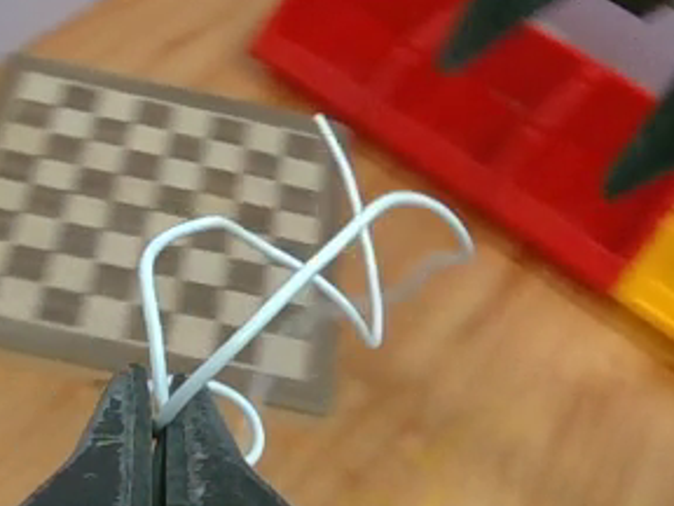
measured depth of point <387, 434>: 710 millimeters
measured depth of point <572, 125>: 896 millimeters
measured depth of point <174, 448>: 108 millimeters
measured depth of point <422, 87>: 896 millimeters
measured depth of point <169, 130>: 806 millimeters
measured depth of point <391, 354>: 755 millimeters
